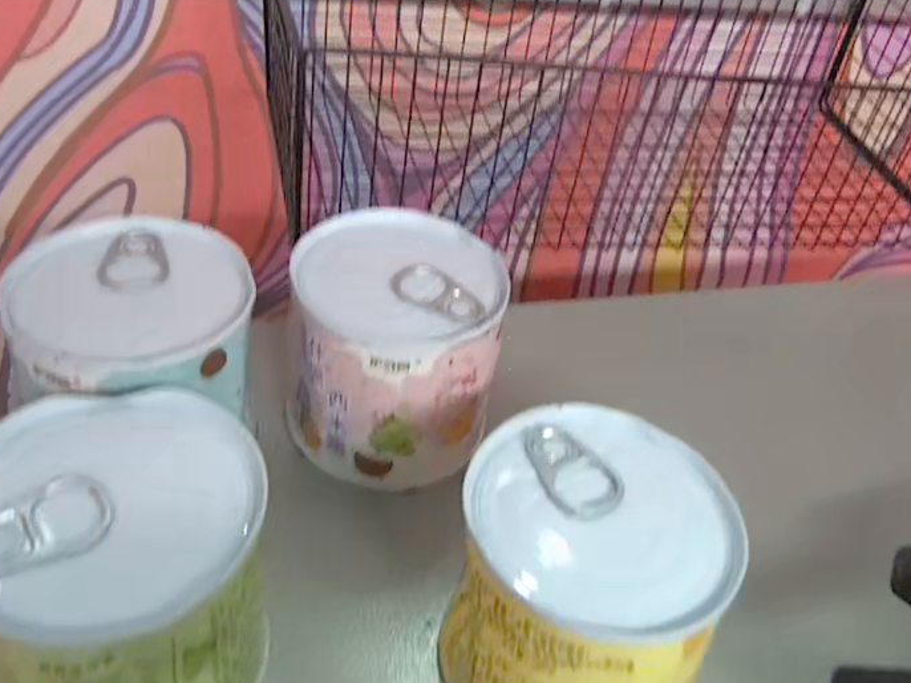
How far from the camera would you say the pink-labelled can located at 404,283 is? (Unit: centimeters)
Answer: About 30.2 centimeters.
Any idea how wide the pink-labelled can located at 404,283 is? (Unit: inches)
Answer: About 2.6 inches.
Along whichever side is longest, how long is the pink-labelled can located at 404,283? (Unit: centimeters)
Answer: About 9.5 centimeters.
